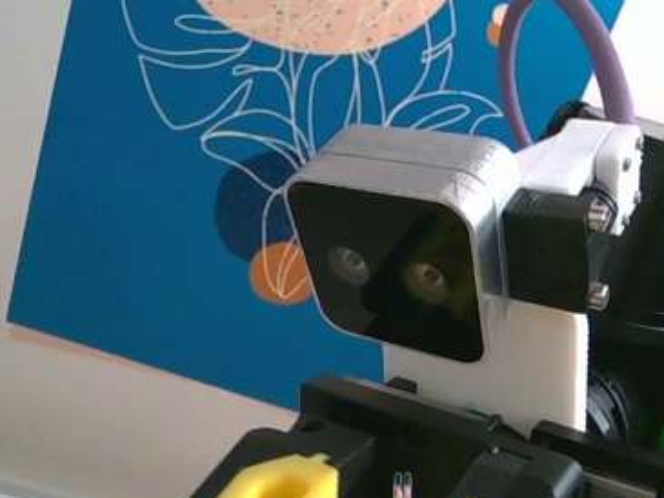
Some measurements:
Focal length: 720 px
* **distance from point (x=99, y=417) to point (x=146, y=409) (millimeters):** 48
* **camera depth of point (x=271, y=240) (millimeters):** 650
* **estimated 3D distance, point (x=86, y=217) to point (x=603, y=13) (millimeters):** 473
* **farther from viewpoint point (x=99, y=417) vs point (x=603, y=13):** point (x=99, y=417)
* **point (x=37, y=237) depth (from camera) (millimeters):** 660
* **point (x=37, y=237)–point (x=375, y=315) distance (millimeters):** 566
